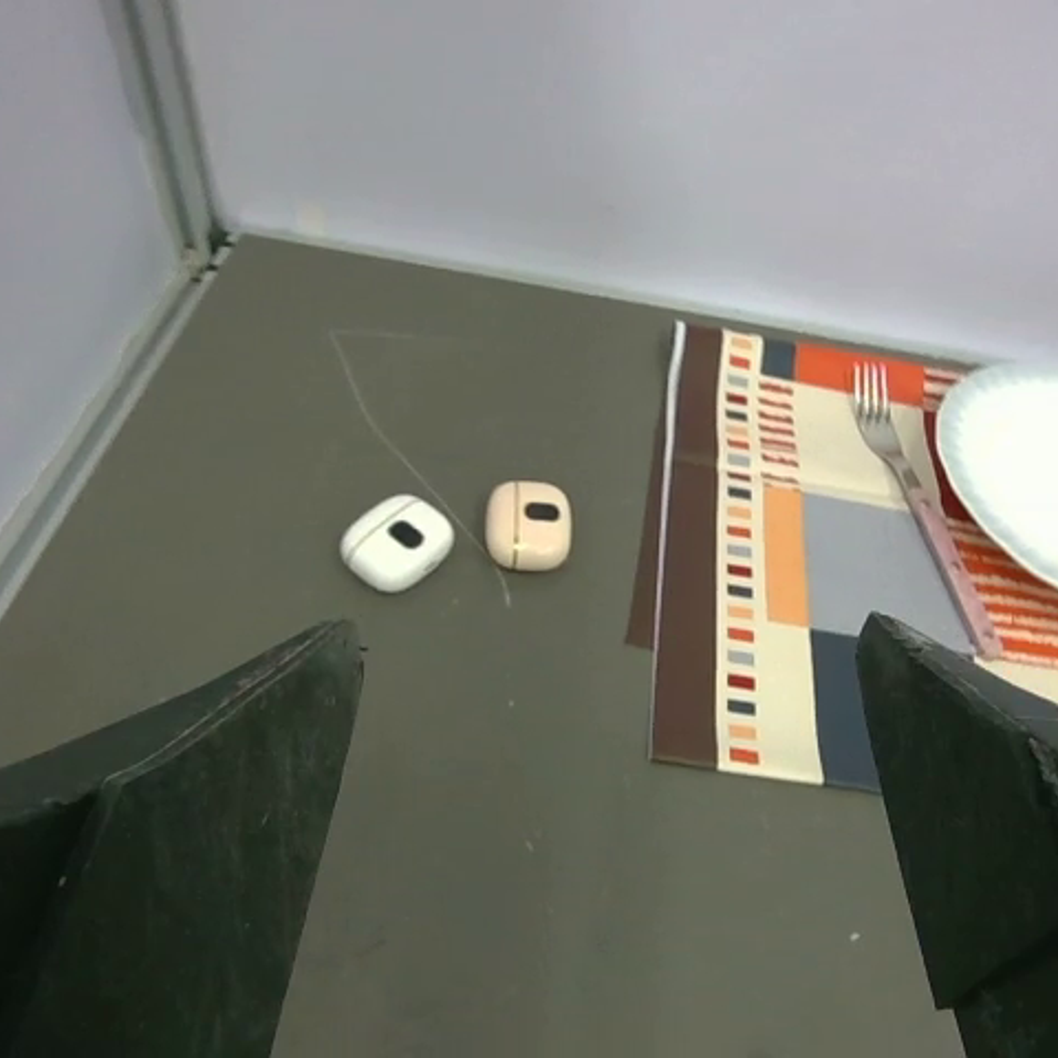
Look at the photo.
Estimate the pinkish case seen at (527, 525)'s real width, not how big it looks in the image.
1.8 inches
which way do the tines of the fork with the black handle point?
The fork's handle is pinkish, not black, and its tines point away from the camera, toward the back wall.
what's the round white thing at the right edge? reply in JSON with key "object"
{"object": "plate"}
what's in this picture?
A wrist or gripper camera view of a grey-green surface with two small rounded cases, a patterned placemat holding a fork and a white plate, pale walls behind, and two dark gripper fingers in the foreground.
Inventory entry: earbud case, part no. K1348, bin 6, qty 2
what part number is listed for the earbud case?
The listed part number is K1348.
